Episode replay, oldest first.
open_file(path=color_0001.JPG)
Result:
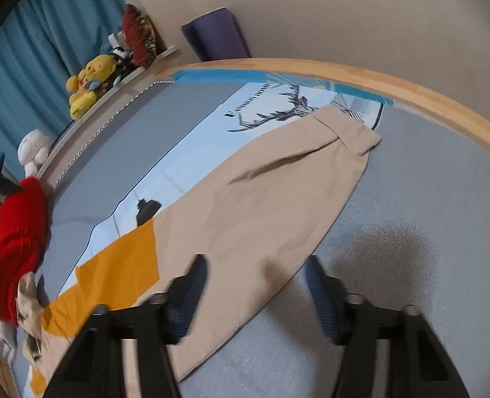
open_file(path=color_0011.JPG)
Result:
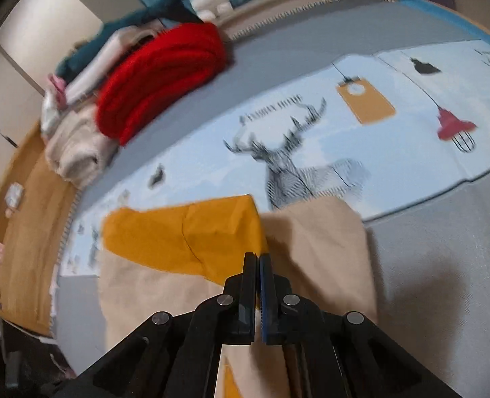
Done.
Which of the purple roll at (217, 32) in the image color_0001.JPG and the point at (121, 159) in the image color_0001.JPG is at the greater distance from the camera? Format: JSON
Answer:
{"result": "purple roll at (217, 32) in the image color_0001.JPG"}
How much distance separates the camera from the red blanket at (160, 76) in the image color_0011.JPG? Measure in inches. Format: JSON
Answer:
{"result_in": 21.7}
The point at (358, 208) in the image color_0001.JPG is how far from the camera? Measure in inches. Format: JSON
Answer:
{"result_in": 7.5}
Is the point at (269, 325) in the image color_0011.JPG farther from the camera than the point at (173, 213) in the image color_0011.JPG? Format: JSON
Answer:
{"result": false}
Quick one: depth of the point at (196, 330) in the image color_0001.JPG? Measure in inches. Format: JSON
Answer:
{"result_in": 6.9}
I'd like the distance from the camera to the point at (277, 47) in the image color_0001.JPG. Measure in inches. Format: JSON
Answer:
{"result_in": 27.8}
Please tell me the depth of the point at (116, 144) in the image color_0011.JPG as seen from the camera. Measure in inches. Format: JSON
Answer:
{"result_in": 31.9}
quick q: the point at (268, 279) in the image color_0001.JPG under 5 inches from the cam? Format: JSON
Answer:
{"result": false}
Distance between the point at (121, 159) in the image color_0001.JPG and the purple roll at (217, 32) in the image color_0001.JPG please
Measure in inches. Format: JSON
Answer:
{"result_in": 27.1}
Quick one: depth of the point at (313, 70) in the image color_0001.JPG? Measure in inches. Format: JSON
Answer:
{"result_in": 12.5}
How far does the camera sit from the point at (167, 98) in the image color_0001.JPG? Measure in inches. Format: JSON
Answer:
{"result_in": 24.6}
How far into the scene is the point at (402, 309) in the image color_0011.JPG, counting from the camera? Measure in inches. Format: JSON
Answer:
{"result_in": 4.5}
